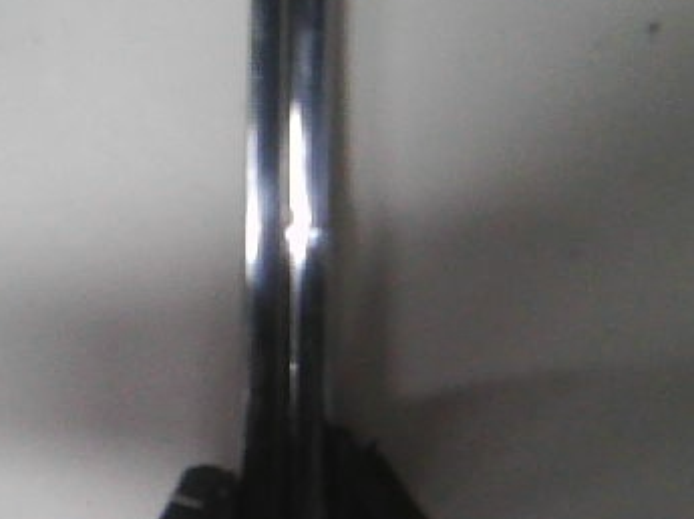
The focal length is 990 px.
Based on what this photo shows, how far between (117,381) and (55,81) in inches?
1.48

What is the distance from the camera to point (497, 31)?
10.8 cm

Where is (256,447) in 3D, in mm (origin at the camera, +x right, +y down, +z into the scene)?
(-11, 23, 121)

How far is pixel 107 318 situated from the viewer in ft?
0.396

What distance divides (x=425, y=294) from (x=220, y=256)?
0.025 m

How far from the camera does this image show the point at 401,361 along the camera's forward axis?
119mm

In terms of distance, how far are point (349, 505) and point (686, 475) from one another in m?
0.044

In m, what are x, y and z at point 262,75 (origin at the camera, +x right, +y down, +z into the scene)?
(-0.009, -0.020, 0.109)

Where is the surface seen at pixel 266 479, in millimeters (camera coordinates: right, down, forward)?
(-10, 27, 122)

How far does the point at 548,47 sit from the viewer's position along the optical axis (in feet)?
0.354

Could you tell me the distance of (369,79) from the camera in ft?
0.361

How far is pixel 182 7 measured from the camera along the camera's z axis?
109 mm

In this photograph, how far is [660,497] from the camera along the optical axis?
122 millimetres

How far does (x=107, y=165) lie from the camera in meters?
0.115

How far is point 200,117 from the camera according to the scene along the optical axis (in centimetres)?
11.3

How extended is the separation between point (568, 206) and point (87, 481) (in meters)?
0.070

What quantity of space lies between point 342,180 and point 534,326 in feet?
0.092

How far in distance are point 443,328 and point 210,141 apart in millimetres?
35
